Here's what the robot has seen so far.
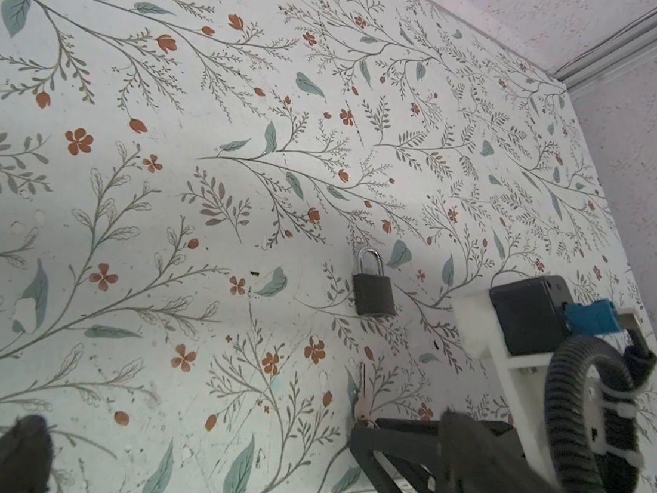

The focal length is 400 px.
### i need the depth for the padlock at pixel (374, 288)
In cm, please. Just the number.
31.9

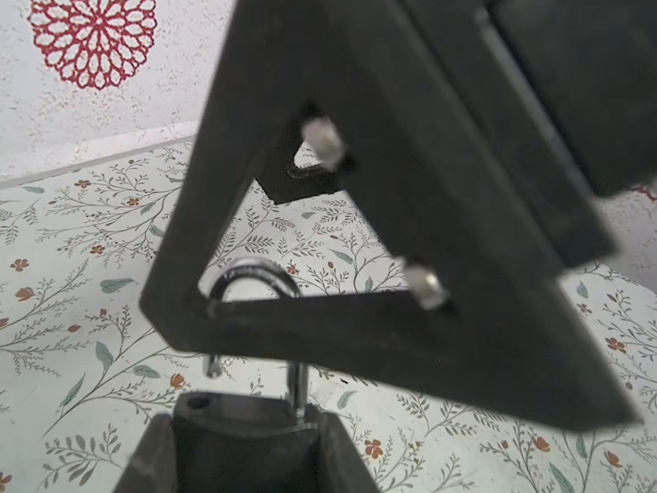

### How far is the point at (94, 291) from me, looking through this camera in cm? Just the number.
35.9

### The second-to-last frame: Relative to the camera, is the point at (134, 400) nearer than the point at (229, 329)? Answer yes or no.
yes

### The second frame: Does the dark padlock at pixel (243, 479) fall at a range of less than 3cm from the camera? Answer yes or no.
no

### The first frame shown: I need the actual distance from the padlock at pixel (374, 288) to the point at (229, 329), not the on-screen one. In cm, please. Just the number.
12.0

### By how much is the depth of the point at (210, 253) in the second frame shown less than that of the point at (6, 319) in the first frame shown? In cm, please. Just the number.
10.2

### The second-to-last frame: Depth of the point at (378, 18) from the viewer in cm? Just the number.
45.7

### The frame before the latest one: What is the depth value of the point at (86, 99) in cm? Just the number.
22.3

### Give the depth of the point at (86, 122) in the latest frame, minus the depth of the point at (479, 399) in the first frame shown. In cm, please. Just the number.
14.0

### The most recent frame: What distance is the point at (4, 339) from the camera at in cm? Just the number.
30.0

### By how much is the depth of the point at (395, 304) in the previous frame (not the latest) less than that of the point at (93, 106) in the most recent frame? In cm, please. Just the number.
16.6

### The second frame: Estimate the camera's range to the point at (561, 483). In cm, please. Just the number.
36.2

